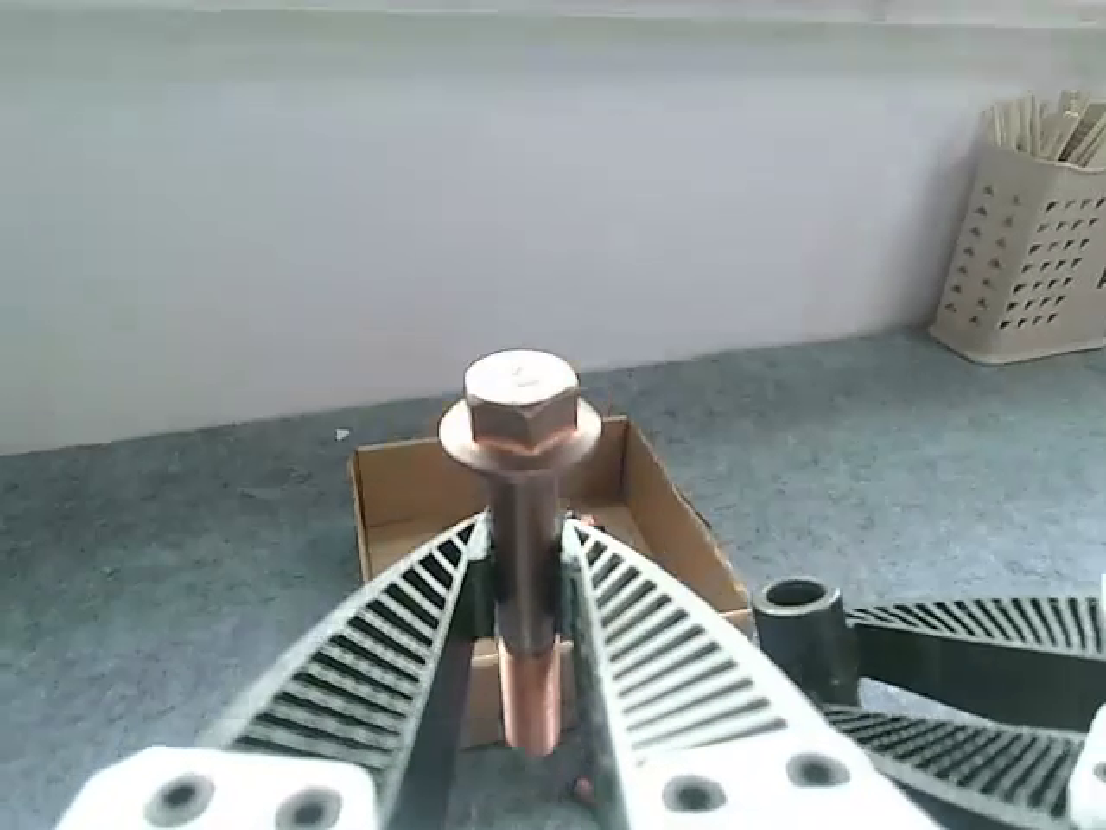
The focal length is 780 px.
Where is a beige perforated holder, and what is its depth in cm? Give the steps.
Location: (1027, 253)
Edge pixels: (1011, 362), (1055, 163)
Span in pixels = √((1055 - 1011)² + (362 - 163)²) = 204 px
Real span ≈ 16.0 cm
Distance from the camera = focal length × real span / span in pixels = 780 × 16.0 / 204 = 61.2 cm
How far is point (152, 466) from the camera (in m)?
0.458
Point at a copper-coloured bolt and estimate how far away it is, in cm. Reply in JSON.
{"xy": [519, 412], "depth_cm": 9.8}
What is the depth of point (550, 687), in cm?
12.7
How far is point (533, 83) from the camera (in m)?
0.458
